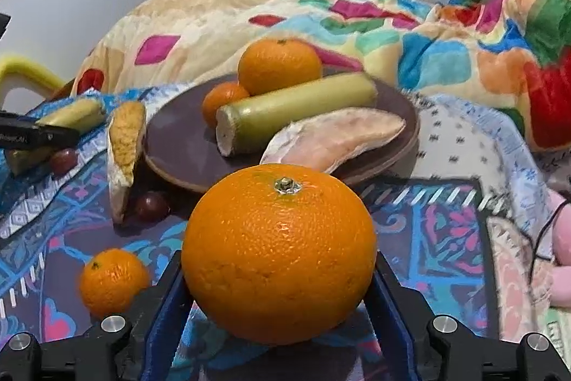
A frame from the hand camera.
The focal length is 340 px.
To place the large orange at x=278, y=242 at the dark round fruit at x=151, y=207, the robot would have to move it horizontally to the left in the image.
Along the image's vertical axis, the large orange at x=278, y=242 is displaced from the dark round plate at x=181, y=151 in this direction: down.
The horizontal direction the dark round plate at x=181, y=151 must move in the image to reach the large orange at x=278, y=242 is right.
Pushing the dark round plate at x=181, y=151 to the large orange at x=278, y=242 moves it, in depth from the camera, closer
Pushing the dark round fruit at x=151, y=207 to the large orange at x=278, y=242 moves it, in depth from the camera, closer
